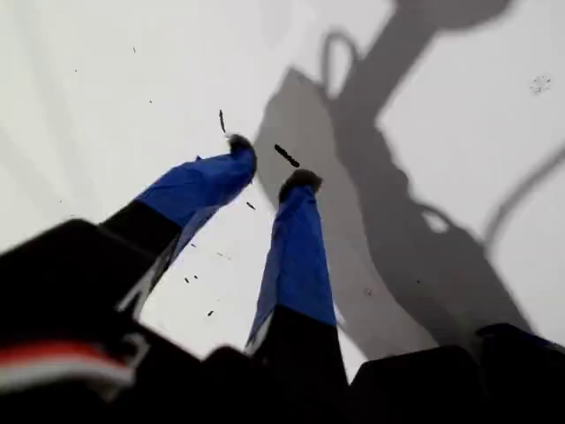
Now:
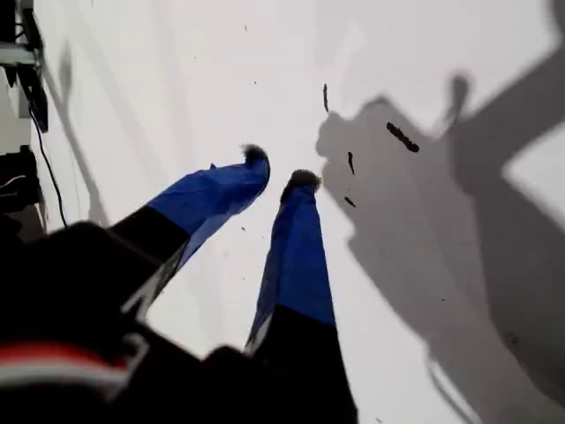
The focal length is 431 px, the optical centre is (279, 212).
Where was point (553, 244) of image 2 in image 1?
[383, 217]
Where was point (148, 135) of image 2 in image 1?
[22, 147]
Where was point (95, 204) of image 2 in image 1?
out of view
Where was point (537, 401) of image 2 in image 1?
[384, 320]
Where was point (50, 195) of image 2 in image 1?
out of view
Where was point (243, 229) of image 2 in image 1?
hidden
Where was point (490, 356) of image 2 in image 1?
[353, 297]
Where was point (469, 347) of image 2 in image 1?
[339, 293]
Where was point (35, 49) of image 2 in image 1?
out of view
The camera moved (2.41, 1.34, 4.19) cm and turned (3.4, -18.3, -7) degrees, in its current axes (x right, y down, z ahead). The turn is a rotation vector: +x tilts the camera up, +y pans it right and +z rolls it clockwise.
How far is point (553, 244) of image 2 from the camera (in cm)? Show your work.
Match in image 1: (383, 217)
Lens distortion: small
Corrected for the turn = (383, 217) rotated by (-3.4, 18.3, 7) degrees = (544, 269)
Disparity in y = 269 - 244 = 25 px
Pixels from centre = 269 - 212 = 57 px
Depth = (focal length · move down - pixels from centre · move ahead) / disparity = (431 · 1.34 - 57 · 4.19) / 25 = (577.54 - 238.83) / 25 = 338.71 / 25 = 13.5 cm
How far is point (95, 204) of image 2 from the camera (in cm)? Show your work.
Match in image 1: out of view, so can't triangulate
Estimated depth ≈ 43.4 cm
